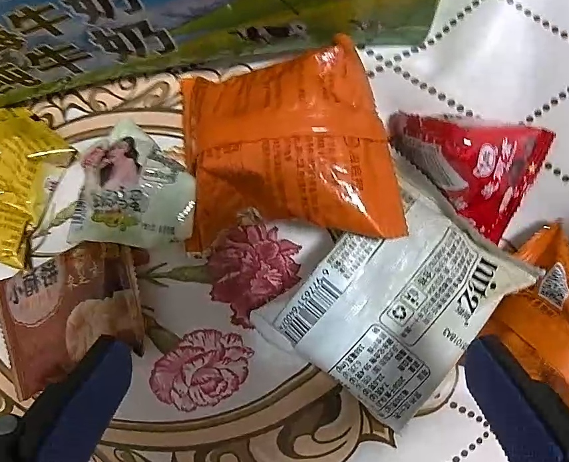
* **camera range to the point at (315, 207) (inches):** 6.4
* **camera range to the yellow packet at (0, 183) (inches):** 7.8
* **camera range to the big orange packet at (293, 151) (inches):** 6.4
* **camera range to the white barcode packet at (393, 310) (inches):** 6.5
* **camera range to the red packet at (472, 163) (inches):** 6.4
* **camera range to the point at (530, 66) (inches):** 6.4
